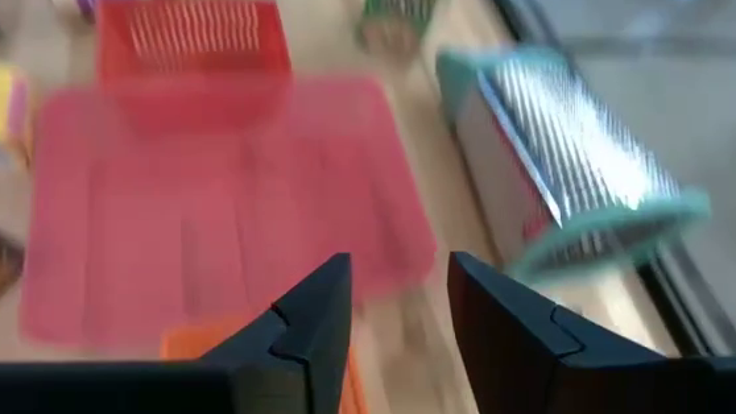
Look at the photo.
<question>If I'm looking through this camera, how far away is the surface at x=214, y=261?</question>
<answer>33.4 centimeters</answer>
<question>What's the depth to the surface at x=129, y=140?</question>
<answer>36.0 centimeters</answer>
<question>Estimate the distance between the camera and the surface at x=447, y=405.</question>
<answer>32.1 centimeters</answer>
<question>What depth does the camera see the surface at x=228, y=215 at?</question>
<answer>35.4 centimeters</answer>
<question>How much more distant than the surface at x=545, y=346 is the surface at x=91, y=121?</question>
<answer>26.2 centimeters</answer>
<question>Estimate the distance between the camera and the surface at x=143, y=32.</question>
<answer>39.5 centimeters</answer>
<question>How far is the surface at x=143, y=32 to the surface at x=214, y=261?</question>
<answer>23.3 centimeters</answer>
